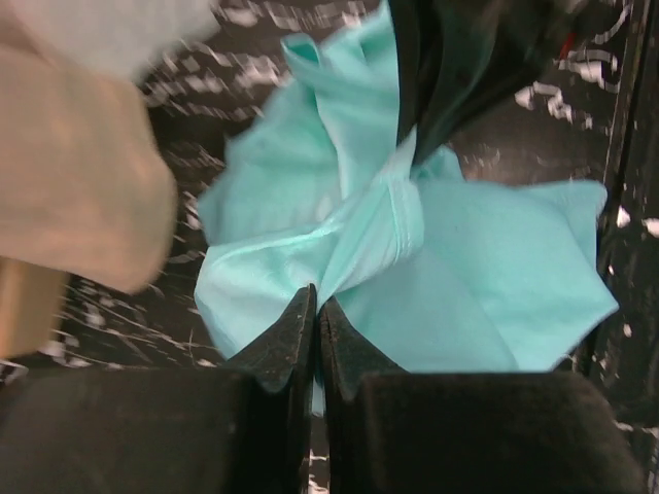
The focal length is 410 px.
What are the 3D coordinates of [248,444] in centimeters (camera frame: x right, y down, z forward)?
(-0.8, 2.0, 4.2)

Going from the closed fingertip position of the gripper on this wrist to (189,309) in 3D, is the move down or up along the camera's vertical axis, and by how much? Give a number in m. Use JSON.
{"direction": "down", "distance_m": 0.033}

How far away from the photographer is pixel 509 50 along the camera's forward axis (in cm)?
15.6

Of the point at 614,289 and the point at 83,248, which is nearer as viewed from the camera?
the point at 83,248

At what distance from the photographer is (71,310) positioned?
36.1cm

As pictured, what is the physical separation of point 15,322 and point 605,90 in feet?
1.726

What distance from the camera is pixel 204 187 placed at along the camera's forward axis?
1.182ft

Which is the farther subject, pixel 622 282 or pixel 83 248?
pixel 622 282

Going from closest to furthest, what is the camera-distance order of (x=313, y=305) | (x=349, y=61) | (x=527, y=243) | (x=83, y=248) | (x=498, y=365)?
(x=313, y=305) < (x=83, y=248) < (x=498, y=365) < (x=527, y=243) < (x=349, y=61)

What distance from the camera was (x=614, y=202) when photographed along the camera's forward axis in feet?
1.110

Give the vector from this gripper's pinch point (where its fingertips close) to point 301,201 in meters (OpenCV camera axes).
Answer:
(-0.015, -0.057, 0.170)

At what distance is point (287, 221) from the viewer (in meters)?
0.320

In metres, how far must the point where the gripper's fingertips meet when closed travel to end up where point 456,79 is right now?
0.107

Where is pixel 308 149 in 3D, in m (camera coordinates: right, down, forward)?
(-0.011, -0.079, 0.317)

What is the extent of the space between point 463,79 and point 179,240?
0.276 m

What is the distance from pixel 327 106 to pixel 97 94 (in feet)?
0.512

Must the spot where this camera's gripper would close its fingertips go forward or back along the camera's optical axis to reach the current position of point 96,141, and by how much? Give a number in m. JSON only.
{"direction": "forward", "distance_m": 0.042}

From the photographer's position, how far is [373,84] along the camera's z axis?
290 millimetres

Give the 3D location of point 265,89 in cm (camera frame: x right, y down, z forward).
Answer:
(-5.1, -14.5, 36.3)

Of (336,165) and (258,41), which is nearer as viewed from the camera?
(336,165)

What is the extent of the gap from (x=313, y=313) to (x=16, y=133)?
0.131m

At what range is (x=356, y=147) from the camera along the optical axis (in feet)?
0.944

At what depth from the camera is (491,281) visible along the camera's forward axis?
288 millimetres

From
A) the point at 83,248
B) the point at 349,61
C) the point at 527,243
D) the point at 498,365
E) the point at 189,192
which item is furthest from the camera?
the point at 189,192

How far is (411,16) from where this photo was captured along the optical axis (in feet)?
0.510

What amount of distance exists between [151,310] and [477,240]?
278mm

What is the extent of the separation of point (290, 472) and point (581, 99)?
0.396m
